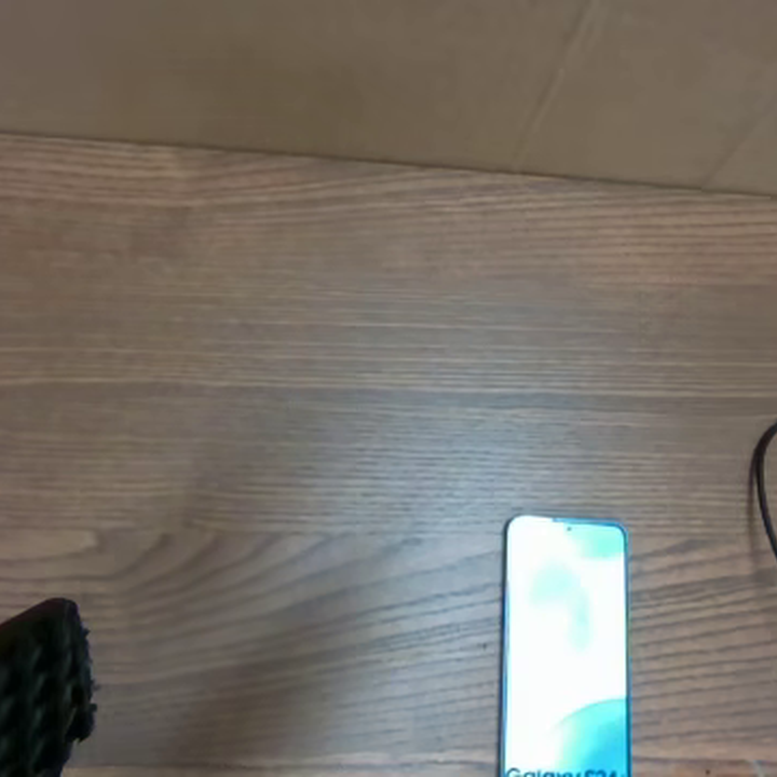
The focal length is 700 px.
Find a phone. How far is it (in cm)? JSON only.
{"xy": [566, 678], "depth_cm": 40.7}
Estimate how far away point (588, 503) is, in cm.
44.5
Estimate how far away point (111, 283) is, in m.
0.439
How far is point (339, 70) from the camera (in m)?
0.408
